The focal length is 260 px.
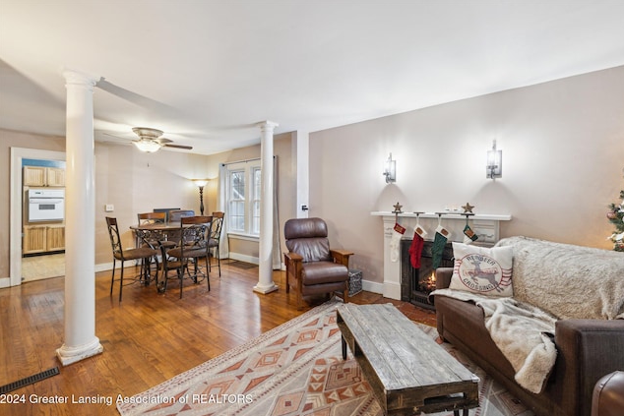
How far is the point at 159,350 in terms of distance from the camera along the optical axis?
2.33m

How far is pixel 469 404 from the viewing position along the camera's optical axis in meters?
1.27

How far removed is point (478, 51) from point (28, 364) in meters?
4.40

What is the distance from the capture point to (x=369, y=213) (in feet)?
12.6

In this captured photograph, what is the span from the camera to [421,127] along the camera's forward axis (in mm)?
3387

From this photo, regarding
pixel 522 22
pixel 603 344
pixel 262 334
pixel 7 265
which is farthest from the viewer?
pixel 7 265

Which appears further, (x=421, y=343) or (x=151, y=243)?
(x=151, y=243)

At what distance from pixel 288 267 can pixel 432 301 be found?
1.83 m

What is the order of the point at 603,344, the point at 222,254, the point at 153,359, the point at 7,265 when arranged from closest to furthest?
the point at 603,344
the point at 153,359
the point at 7,265
the point at 222,254

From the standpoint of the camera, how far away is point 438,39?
1920mm

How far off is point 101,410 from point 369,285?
305 centimetres

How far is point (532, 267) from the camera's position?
213 cm

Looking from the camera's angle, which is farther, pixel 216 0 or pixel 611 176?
pixel 611 176

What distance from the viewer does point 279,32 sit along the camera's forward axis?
1.82 metres

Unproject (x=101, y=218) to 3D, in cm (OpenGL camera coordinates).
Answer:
(-395, -21, -495)

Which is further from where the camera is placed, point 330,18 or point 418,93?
point 418,93

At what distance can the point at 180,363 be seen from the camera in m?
2.14

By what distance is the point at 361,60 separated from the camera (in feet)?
7.23

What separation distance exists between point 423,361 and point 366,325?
1.62 feet

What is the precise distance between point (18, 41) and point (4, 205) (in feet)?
12.0

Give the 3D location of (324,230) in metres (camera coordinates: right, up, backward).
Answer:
(0.18, -0.34, -3.92)

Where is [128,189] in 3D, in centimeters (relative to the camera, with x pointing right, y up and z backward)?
(-367, 37, -527)

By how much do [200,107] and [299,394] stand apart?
3.18 metres
